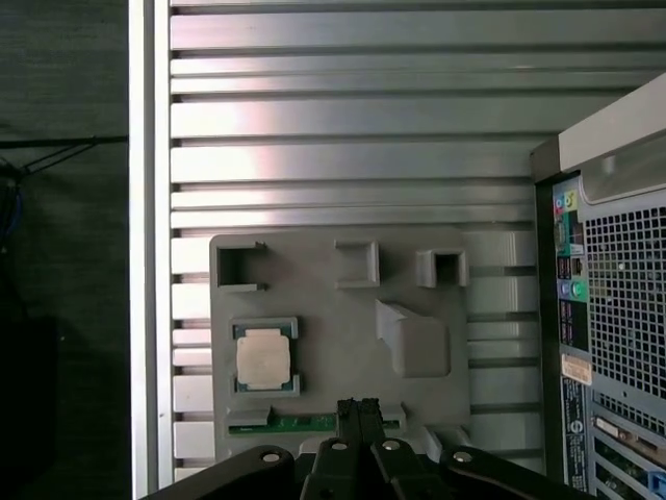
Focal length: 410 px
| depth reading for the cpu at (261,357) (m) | 0.336 |
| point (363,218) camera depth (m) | 0.361 |
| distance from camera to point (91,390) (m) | 1.175 |
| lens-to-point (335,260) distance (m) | 0.354 |
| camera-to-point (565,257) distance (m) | 0.329 |
